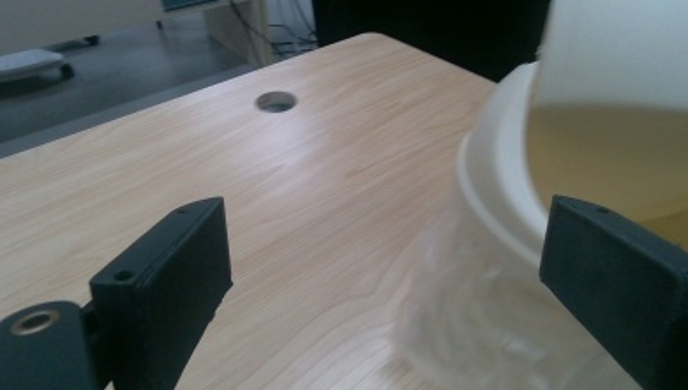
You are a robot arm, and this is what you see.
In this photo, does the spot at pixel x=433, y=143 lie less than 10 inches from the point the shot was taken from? no
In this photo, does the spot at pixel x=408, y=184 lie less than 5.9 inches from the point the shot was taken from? no
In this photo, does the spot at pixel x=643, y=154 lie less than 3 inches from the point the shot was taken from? no
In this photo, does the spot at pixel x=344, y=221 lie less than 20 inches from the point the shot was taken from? yes
